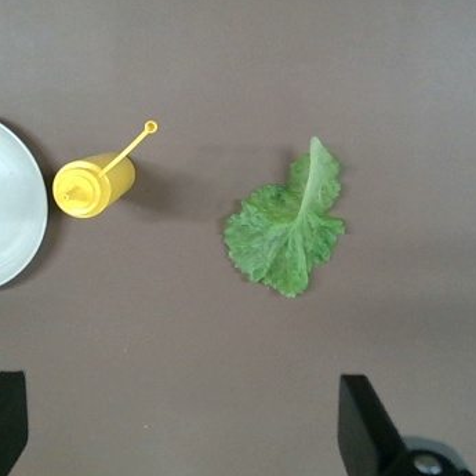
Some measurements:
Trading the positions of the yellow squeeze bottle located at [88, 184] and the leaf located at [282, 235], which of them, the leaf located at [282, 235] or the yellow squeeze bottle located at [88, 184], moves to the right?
the yellow squeeze bottle

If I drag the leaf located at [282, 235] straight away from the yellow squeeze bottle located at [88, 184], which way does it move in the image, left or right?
right

